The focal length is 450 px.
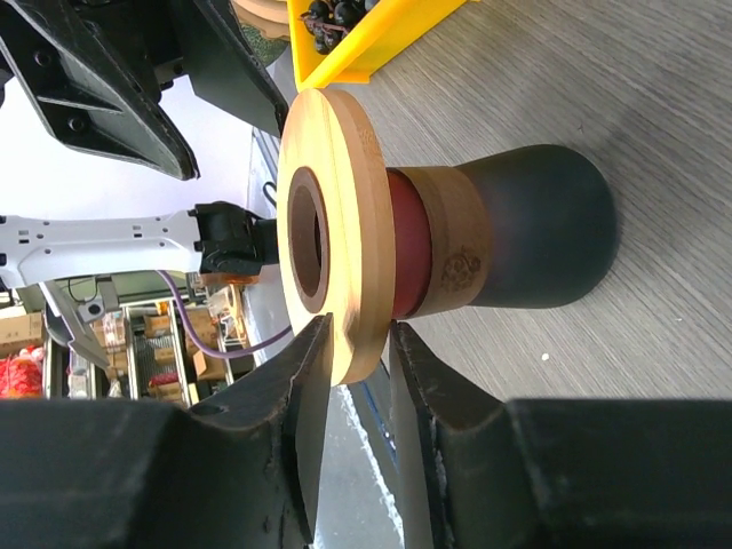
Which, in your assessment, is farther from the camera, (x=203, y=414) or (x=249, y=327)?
(x=249, y=327)

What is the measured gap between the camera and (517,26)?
255 mm

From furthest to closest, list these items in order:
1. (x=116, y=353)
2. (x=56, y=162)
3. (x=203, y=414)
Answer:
(x=116, y=353) > (x=56, y=162) > (x=203, y=414)

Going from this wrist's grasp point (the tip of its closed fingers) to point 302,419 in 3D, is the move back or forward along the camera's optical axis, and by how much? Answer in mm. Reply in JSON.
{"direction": "back", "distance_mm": 69}

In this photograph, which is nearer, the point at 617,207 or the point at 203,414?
the point at 203,414

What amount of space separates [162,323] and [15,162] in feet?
12.250

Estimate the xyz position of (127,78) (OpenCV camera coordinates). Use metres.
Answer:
(-0.098, -0.080, 0.181)

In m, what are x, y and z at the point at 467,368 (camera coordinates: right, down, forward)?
(0.075, 0.072, 0.339)

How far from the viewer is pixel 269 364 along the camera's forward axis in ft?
0.330

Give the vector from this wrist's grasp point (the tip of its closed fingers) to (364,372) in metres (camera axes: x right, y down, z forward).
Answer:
(0.002, 0.016, 0.008)

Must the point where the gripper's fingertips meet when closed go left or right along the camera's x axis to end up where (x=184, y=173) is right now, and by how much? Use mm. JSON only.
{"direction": "left", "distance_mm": 75}

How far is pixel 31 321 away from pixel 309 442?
15.694 feet

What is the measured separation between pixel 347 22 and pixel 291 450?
35.7 centimetres

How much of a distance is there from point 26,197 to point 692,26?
35.40 inches

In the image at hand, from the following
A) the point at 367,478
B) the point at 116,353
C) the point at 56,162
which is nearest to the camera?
the point at 367,478

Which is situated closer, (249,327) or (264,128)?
(264,128)

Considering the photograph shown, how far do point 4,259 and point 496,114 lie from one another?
1.549ft

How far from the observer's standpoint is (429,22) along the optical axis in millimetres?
306

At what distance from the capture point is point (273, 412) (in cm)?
6.9

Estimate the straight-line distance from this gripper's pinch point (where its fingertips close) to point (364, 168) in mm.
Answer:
52

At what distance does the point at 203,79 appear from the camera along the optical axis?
0.235 m

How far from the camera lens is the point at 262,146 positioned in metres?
0.782

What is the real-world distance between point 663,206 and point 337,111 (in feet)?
0.496

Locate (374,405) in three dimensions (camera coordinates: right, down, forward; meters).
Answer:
(0.008, 0.146, 0.498)

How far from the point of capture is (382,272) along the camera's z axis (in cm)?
13.7

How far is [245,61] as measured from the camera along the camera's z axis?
8.13 inches

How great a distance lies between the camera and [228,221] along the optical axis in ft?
1.816
